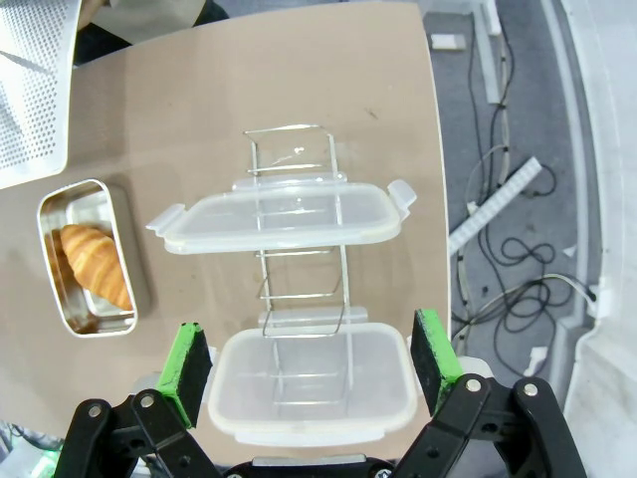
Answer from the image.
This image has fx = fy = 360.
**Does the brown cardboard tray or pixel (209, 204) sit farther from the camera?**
There isn't a brown cardboard tray in this view.

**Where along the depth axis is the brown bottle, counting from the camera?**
I don't see a brown bottle.

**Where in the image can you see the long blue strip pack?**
I don't see a long blue strip pack.

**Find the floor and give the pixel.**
(463, 150)

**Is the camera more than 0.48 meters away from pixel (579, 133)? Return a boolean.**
true

